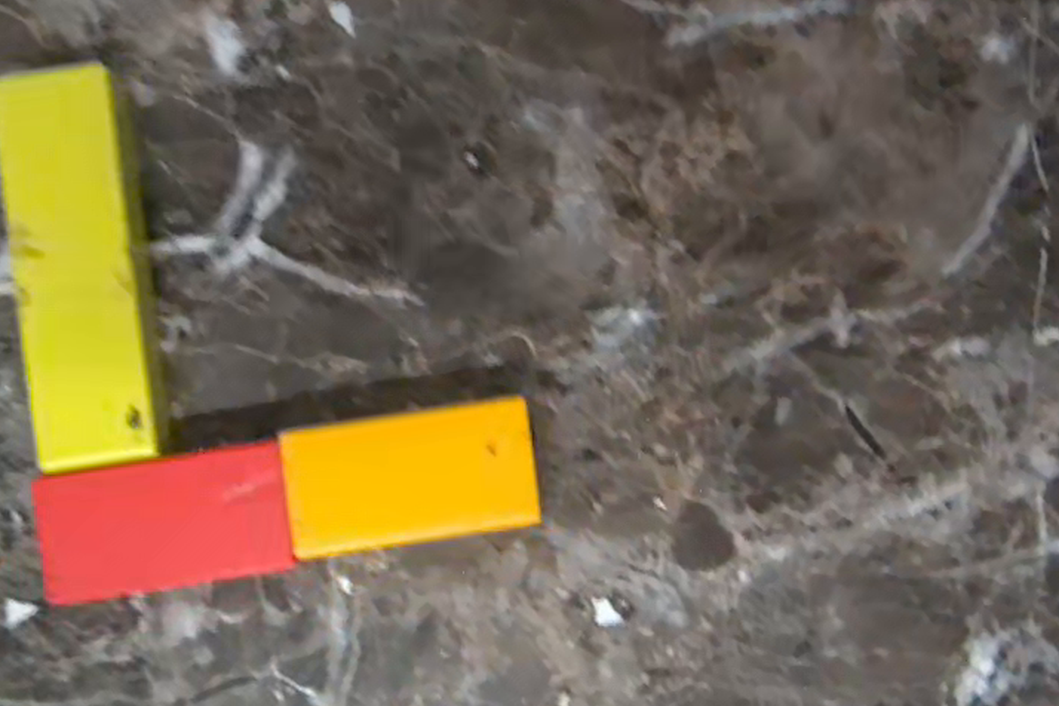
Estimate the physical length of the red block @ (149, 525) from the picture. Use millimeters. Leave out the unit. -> 59
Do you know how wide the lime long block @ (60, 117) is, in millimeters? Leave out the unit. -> 32
